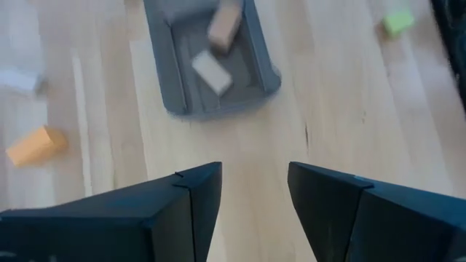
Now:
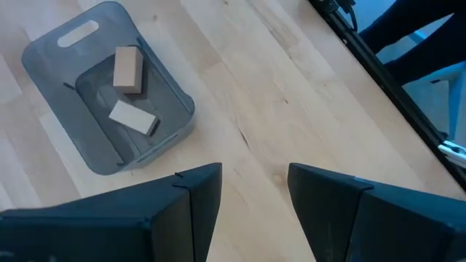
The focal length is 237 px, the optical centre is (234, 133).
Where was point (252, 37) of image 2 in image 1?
[355, 38]
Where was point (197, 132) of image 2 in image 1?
[264, 110]
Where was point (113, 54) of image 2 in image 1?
[214, 8]
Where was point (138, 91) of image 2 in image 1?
[226, 51]
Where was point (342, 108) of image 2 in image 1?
[421, 146]
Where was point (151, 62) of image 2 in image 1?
[247, 29]
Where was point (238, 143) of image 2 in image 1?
[299, 137]
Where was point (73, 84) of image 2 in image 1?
[170, 22]
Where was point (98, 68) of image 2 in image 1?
[196, 16]
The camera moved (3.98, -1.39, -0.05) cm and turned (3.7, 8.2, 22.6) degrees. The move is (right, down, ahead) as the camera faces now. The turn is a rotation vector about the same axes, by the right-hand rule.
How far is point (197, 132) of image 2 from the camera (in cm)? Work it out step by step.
Same point in image 1: (264, 110)
Lens distortion: small
With the camera's turn undone = (264, 110) rotated by (-3.7, -8.2, -22.6) degrees = (223, 122)
Parallax in x = 223 - 197 = 26 px
Pixels from centre = 223 - 234 = -11 px
Depth = (focal length * move right - pixels from centre * move ahead) / parallax = (237 * 3.98 - (-11) * (-0.05)) / 26 = (943.26 - 0.55) / 26 = 942.71 / 26 = 36.3 cm
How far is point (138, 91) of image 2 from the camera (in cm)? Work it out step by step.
Same point in image 1: (226, 51)
Lens distortion: small
With the camera's turn undone = (226, 51) rotated by (-3.7, -8.2, -22.6) degrees = (165, 82)
Parallax in x = 165 - 138 = 27 px
Pixels from centre = 165 - 234 = -69 px
Depth = (focal length * move right - pixels from centre * move ahead) / parallax = (237 * 3.98 - (-69) * (-0.05)) / 27 = (943.26 - 3.45) / 27 = 939.81 / 27 = 34.8 cm
